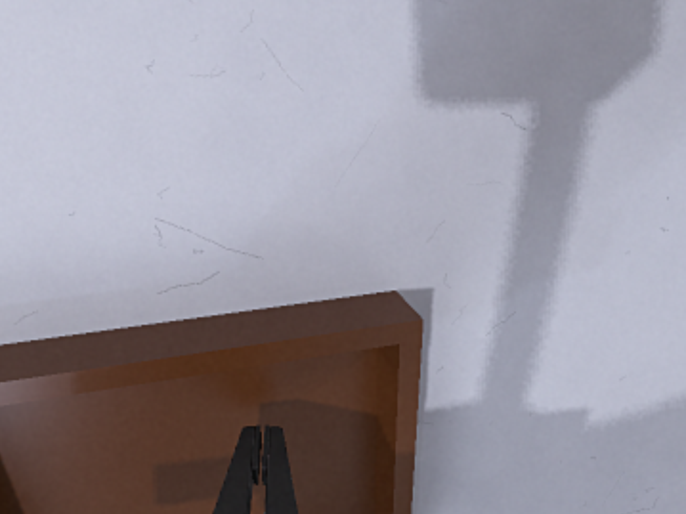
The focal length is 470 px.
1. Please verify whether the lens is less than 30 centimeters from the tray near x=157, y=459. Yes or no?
Yes
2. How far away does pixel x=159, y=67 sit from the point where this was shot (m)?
About 0.111 meters
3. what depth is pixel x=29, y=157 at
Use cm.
About 10.8 centimeters
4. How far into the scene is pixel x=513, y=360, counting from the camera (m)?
About 0.176 meters
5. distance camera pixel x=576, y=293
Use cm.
About 17.3 centimeters
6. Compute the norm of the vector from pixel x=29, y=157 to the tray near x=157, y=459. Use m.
About 0.099 meters
